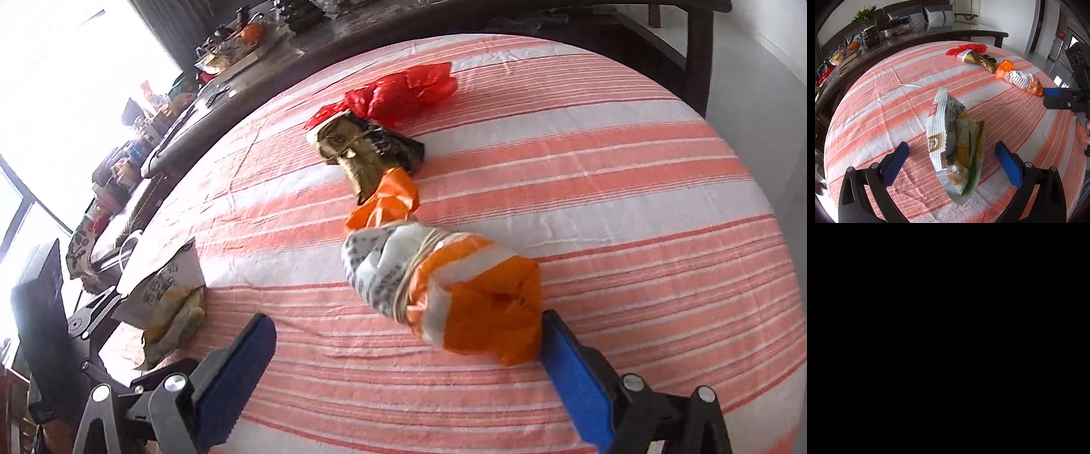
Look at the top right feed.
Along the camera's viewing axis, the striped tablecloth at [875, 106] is 14.7 cm out.
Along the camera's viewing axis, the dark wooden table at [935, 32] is 34.4 cm out.
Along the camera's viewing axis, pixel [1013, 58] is 27.4 cm out.
